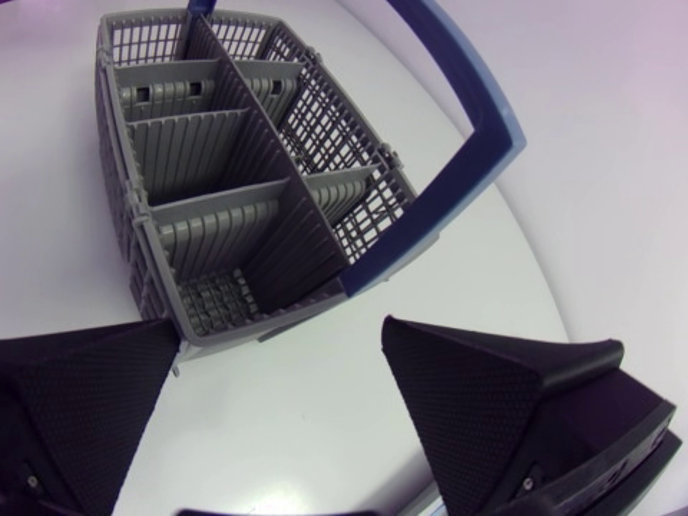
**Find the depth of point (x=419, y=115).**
about 52.4 cm

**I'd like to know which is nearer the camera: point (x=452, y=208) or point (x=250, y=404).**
point (x=452, y=208)

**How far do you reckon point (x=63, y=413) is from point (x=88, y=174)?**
about 23.8 cm

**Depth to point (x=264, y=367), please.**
about 22.0 cm

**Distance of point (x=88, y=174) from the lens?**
about 19.3 cm

